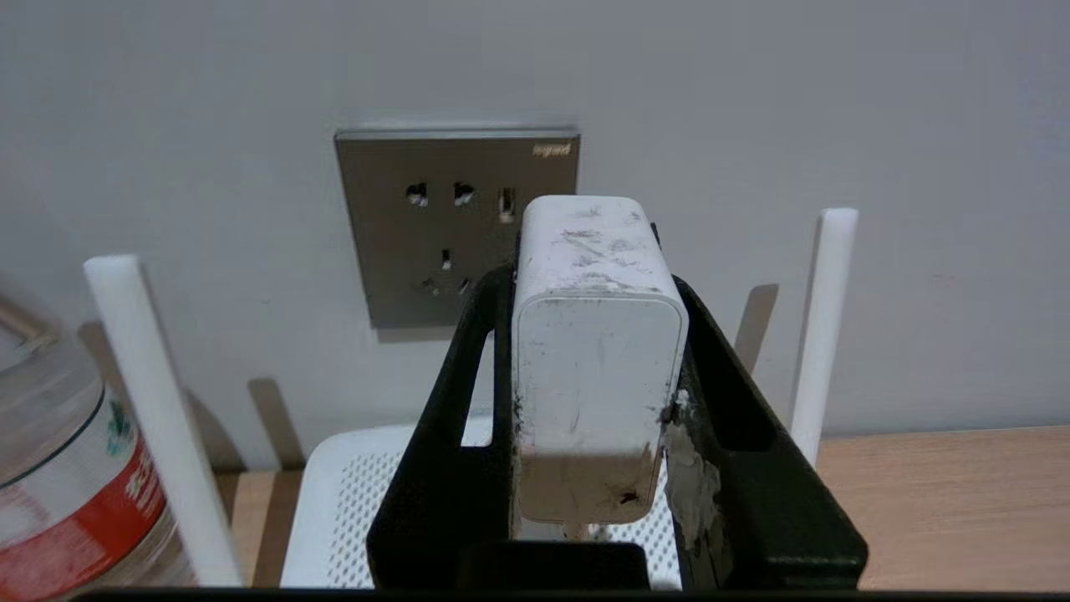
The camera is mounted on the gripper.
I need the width of the adapter at (596, 351).
=> 29 millimetres
real length of the adapter at (596, 351)?
=> 69 millimetres
